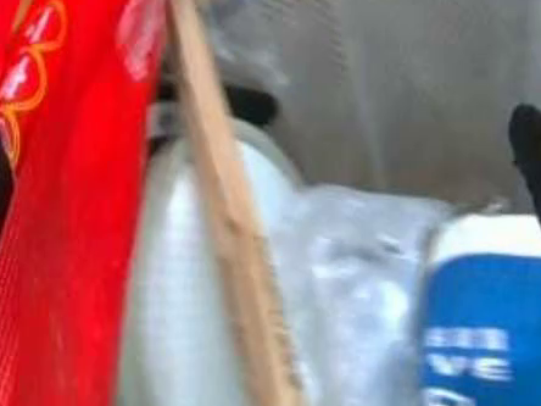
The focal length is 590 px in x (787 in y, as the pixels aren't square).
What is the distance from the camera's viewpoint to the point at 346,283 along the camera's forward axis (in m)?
0.159

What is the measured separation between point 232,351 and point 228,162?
0.041 metres

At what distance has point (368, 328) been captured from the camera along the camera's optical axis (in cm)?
15.4

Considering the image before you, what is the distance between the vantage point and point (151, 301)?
0.562 feet

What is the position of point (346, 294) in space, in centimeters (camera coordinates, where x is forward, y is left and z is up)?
(15.9, -1.9, -1.8)

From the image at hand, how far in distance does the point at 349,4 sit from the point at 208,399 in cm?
10.6

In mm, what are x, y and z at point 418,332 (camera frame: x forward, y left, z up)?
(150, -36, -23)

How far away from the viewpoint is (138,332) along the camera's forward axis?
17.2 cm

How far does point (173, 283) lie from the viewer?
0.172 m

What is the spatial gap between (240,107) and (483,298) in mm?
92

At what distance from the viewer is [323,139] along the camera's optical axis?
22.3 centimetres

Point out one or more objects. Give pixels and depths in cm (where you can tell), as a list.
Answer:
- red wrapper (40, 206)
- cup (176, 339): 17.2 cm
- wooden stick (243, 265): 16.1 cm

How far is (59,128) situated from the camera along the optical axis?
13.4 centimetres

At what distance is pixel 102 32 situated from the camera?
0.477 ft

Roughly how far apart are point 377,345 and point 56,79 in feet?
0.302
